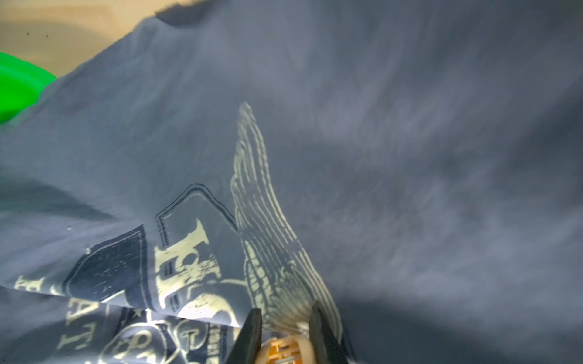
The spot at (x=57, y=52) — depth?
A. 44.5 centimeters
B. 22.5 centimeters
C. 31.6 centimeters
B.
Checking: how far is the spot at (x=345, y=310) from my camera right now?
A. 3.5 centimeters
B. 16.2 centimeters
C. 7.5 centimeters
C.
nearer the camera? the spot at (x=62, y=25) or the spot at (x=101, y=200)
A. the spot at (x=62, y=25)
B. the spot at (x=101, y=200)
B.
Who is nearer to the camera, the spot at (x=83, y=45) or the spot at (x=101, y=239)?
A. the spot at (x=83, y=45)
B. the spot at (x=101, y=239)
B.
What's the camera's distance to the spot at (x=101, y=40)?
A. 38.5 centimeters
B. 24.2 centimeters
B.
